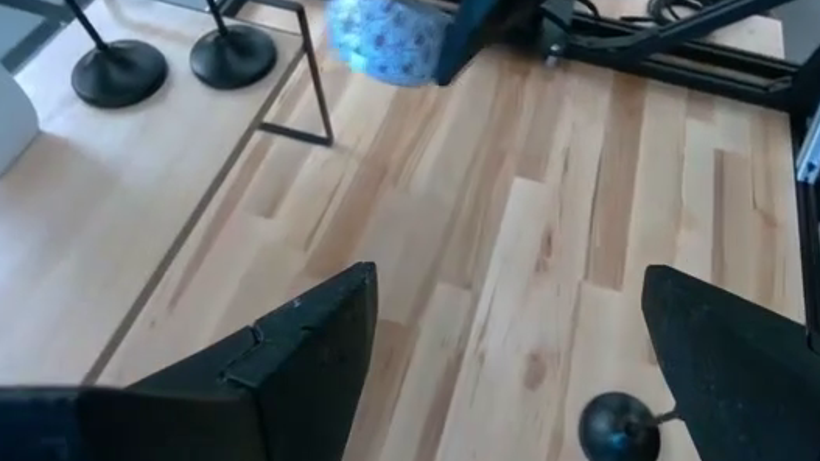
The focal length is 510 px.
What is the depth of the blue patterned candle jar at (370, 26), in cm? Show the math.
Actual size ≈ 5.4 cm
Edges: (327, 7), (437, 57)
Size in the image = √((437 - 327)² + (57 - 7)²) = 121 px
Depth = focal length × actual size / size in the image = 510 × 5.4 / 121 = 22.8 cm
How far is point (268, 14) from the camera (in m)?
0.673
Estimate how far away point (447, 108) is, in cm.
61.2
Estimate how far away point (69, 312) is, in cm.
30.8
